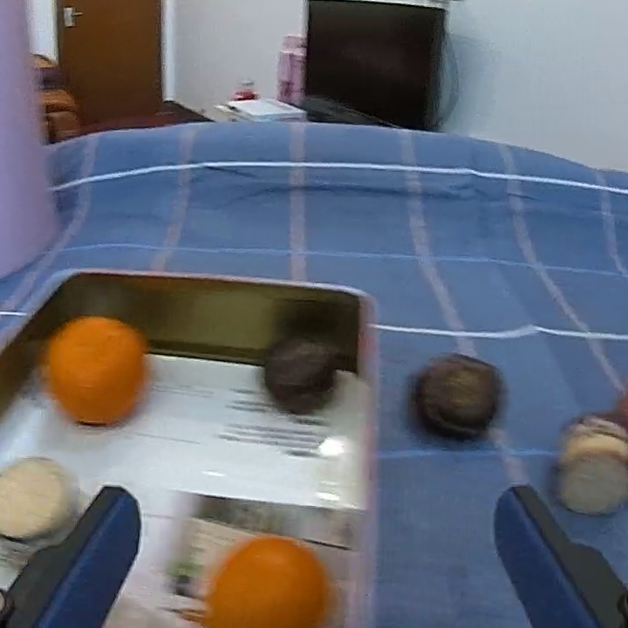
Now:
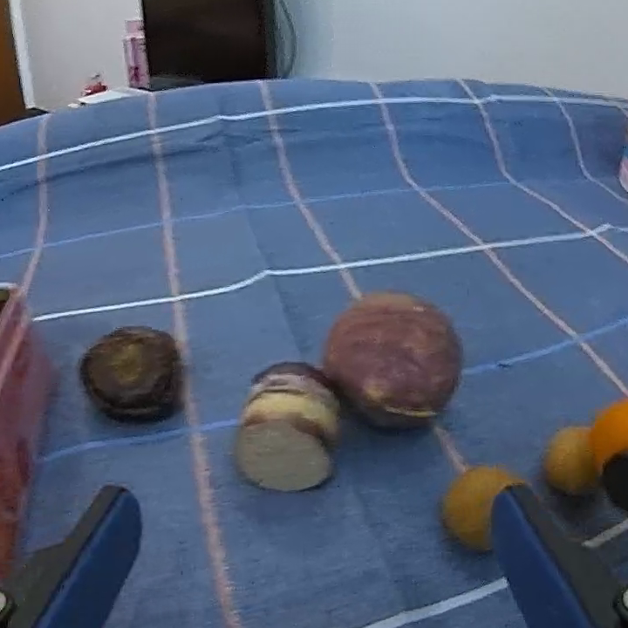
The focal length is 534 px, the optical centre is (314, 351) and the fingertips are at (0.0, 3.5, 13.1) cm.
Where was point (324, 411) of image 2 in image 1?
out of view
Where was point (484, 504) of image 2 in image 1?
out of view
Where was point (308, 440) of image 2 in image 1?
[627, 475]
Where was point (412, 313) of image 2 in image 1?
out of view
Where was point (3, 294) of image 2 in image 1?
[347, 297]
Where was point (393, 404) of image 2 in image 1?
out of view
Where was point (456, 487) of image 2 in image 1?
out of view
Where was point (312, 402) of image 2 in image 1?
out of view
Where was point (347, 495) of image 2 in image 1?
[626, 522]
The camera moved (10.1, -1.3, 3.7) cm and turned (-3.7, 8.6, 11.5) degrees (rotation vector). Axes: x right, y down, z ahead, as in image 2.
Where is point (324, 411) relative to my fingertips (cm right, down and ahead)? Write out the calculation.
In image 1: out of view, so can't triangulate
Depth: about 17.0 cm
Right of the camera = (x - centre x) * depth / focal length = (324 - 314) * 17.0 / 534 = 0.3 cm
Down from the camera = (y - centre y) * depth / focal length = (411 - 351) * 17.0 / 534 = 1.9 cm
Offset = (right, down, depth) - fingertips = (0.3, 1.9, 17.0) - (0.0, 3.5, 13.1) = (0.3, -1.6, 3.9) cm
If I closed now, would that point be between the fingertips? no
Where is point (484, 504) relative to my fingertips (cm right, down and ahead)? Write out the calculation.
In image 1: out of view, so can't triangulate
Depth: about 14.7 cm
Right of the camera: about 5.0 cm
Down from the camera: about 4.5 cm
Offset = (right, down, depth) - fingertips = (5.0, 4.5, 14.7) - (0.0, 3.5, 13.1) = (5.0, 1.0, 1.6) cm
If I closed now, would that point be between the fingertips? no
